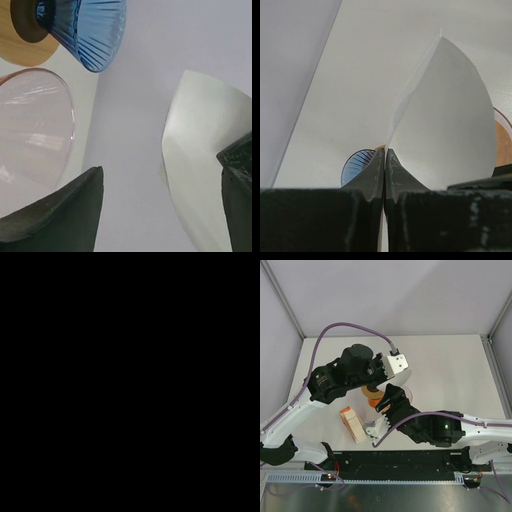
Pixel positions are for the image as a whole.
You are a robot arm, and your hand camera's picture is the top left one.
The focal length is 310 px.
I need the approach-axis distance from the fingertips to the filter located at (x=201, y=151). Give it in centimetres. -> Around 2.7 cm to go.
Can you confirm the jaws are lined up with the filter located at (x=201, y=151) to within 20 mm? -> nope
